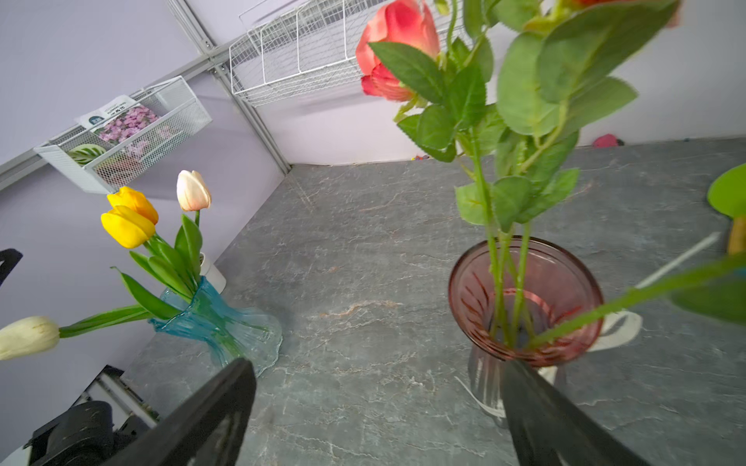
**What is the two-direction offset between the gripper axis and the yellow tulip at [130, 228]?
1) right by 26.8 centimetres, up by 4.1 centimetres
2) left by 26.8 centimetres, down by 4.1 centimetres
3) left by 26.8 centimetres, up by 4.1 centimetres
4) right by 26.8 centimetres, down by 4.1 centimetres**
2

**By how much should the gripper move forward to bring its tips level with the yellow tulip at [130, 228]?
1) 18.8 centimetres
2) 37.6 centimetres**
1

